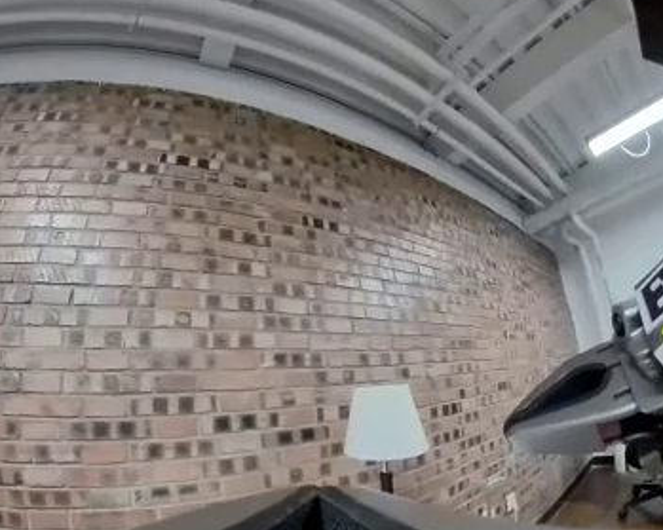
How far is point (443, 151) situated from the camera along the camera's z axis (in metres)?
1.99

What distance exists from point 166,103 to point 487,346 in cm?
186.8

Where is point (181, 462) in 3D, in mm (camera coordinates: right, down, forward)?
(-380, 485, 544)

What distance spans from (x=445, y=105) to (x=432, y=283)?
94.3 centimetres

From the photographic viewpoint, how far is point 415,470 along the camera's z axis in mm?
883

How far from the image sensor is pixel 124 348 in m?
0.60

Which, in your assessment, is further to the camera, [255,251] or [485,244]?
[485,244]

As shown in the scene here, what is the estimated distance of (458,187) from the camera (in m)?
1.94

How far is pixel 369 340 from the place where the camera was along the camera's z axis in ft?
3.34

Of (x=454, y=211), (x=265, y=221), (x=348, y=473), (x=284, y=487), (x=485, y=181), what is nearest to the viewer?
(x=284, y=487)

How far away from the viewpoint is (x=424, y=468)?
0.91 m

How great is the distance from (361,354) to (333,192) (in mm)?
679

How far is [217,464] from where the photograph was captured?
58.6cm

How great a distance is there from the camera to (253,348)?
0.79 metres

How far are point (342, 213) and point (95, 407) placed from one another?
1.09m

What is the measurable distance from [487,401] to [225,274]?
1.36 metres

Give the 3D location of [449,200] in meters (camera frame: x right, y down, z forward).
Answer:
(0.725, -0.417, 1.791)

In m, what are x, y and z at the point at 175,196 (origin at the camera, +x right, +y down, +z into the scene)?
(-0.492, -0.242, 0.870)

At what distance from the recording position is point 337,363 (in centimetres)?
90.9

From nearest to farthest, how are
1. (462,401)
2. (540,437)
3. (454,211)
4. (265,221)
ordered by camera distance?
(540,437)
(265,221)
(462,401)
(454,211)

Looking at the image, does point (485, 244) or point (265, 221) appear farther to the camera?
point (485, 244)

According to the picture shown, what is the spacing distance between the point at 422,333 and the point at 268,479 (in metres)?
0.84
